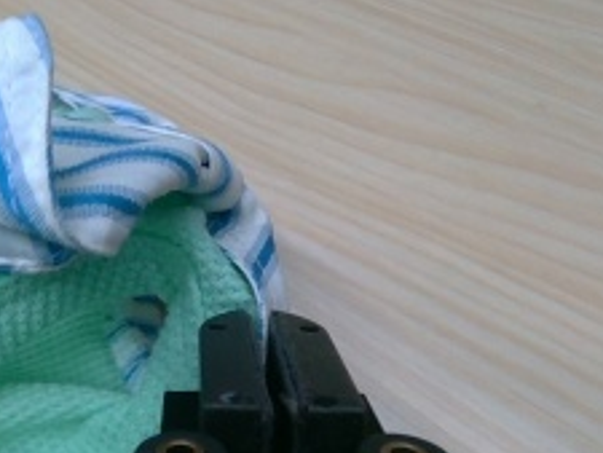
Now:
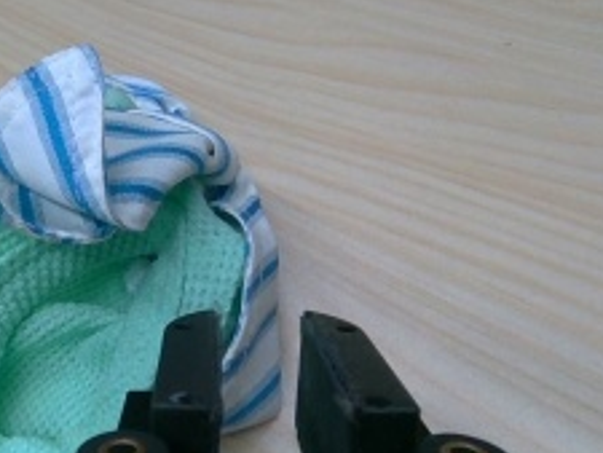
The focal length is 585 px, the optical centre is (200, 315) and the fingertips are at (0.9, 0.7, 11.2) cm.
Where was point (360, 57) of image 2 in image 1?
[381, 102]
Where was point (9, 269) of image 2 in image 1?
out of view
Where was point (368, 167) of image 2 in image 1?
[388, 235]
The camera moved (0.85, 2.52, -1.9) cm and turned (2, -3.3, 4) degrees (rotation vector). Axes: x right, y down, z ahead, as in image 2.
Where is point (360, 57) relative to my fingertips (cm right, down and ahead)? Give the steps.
Match in image 1: (381, 102)
Lens distortion: small
Without the rotation = (381, 102) rotated by (-2, 3.3, -4) degrees = (401, 108)
Parallax in y = 108 - 57 = 51 px
Pixels from centre = 108 - 315 = -207 px
Depth = (focal length · move down - pixels from centre · move ahead) / parallax = (585 · 2.52 - (-207) · (-1.9)) / 51 = (1474.2 - 393.3) / 51 = 1080.9 / 51 = 21.2 cm
Right of the camera = (x - centre x) · depth / focal length = (360 - 200) · 21.2 / 585 = 5.8 cm
Down from the camera = (y - centre y) · depth / focal length = (57 - 315) · 21.2 / 585 = -9.3 cm
From the fingertips = (right, down, depth) - fingertips = (5.8, -9.3, 21.2) - (0.9, 0.7, 11.2) = (4.9, -10.0, 10.0) cm
Would closing now pinch that exact spot? no
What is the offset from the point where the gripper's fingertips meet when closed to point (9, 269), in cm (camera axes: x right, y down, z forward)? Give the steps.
Match in image 1: out of view, so can't triangulate
Depth by eye ≈ 14.7 cm
Right of the camera = (x - centre x) · depth / focal length = (9 - 200) · 14.7 / 585 = -4.8 cm
Down from the camera = (y - centre y) · depth / focal length = (269 - 315) · 14.7 / 585 = -1.2 cm
From the fingertips = (right, down, depth) - fingertips = (-4.8, -1.2, 14.7) - (0.9, 0.7, 11.2) = (-5.7, -1.9, 3.5) cm
Would closing now pinch that exact spot? no
